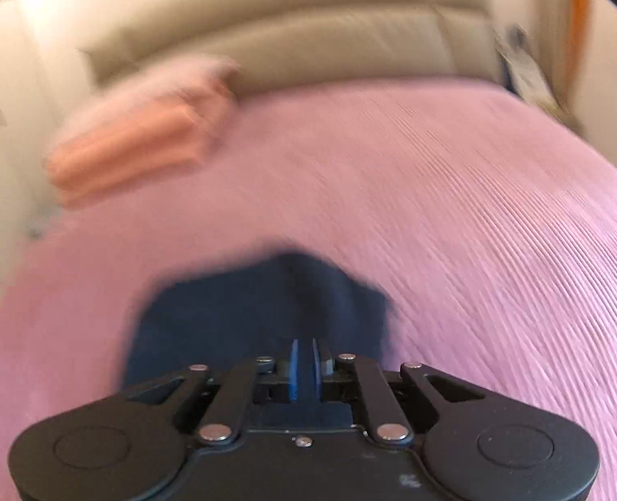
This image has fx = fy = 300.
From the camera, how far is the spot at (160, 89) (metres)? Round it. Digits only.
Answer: 0.73
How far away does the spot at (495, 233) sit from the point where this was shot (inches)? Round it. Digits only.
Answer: 14
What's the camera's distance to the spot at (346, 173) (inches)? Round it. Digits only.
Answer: 22
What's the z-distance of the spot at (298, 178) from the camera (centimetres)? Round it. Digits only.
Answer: 57
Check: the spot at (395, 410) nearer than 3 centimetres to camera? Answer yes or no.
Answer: No.
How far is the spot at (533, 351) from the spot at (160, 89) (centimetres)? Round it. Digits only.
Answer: 101
